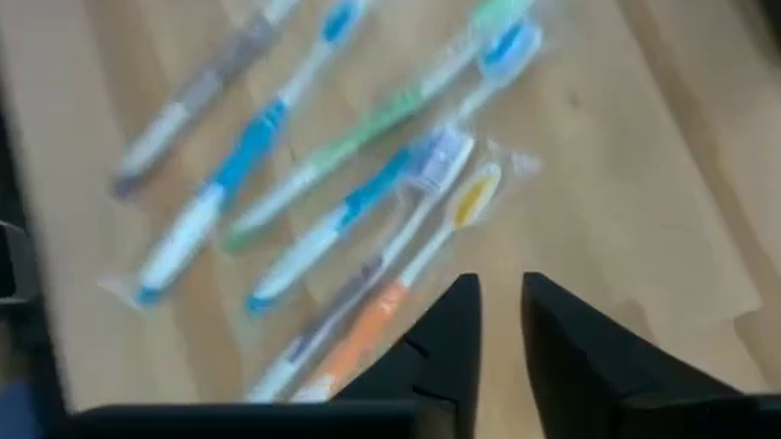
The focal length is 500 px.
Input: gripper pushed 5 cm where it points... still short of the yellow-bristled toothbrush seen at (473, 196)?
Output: yep
